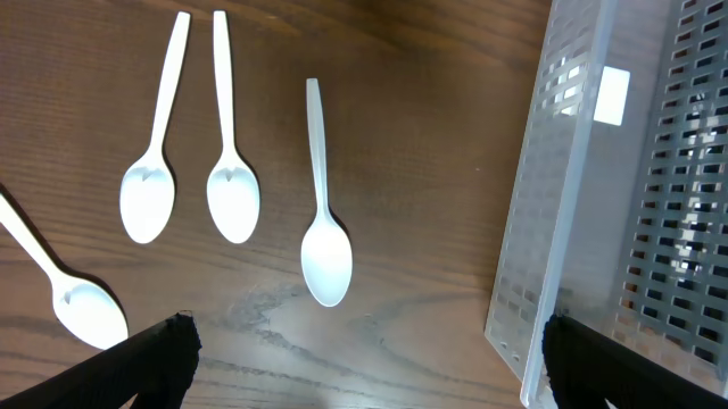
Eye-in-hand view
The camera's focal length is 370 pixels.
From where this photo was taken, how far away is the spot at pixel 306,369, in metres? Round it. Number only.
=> 0.29
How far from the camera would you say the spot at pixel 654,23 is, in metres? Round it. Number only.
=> 0.30
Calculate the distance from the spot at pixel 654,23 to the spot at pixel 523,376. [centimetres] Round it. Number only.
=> 30
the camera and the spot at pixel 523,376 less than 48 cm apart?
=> Yes
